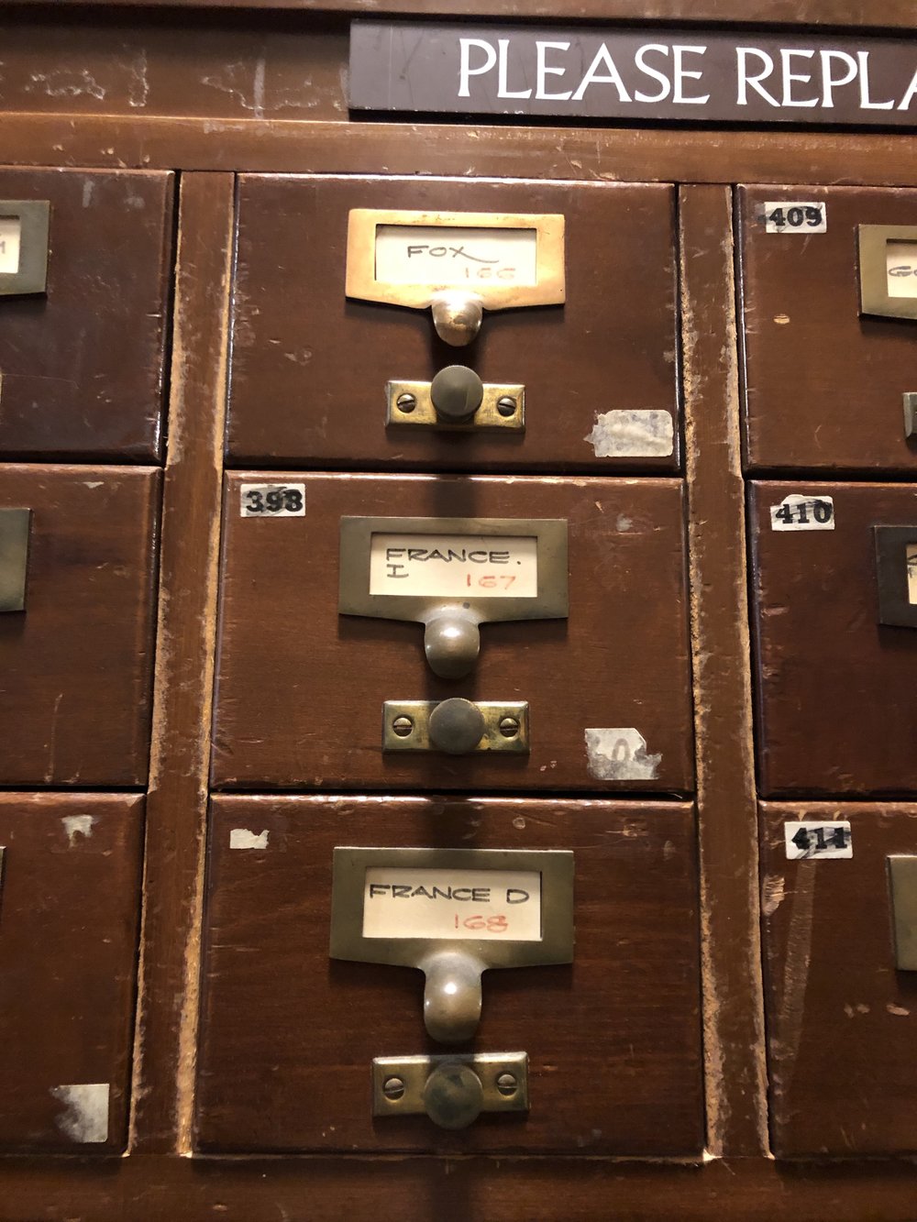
- how big is the label card at (453, 905) lengthwise
Answer in a sentence.
- Lengthwise, the label card at (453, 905) comes in at around 58 mm.
- Tell me how far into the scene the vertical wooden divider at (182, 665) sits, measured from the camera. Answer in a sentence.
- Looking through the camera, the vertical wooden divider at (182, 665) is about 390 mm away.
- Looking at the picture, what's the actual width of the vertical wooden divider at (182, 665)? Answer in a sentence.
- The width across the vertical wooden divider at (182, 665) works out to 17 mm.
- In the actual world, the brass label holder at (436, 913) is how far from the brass lock plate at (418, 1071)? Answer in a sentence.
- The 3D distance between the brass label holder at (436, 913) and the brass lock plate at (418, 1071) comes to 48 mm.
- Hey, how wide's the brass label holder at (436, 913)? Answer in a sentence.
- The real width of the brass label holder at (436, 913) is roughly 77 mm.
- what length is the peeling sticker remnant at (633, 434)
Answer in a sentence.
- The overall length of the peeling sticker remnant at (633, 434) works out to 31 mm.
